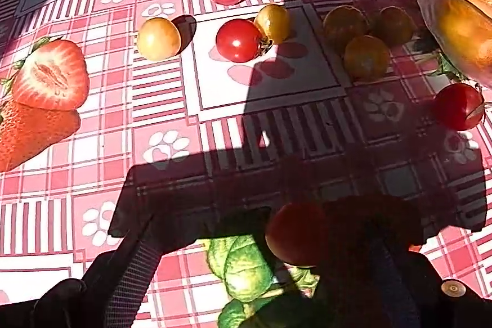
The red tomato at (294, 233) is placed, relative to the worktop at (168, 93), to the right in this shot.
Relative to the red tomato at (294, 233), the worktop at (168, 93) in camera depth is farther.
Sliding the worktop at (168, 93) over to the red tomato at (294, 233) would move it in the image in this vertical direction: down.
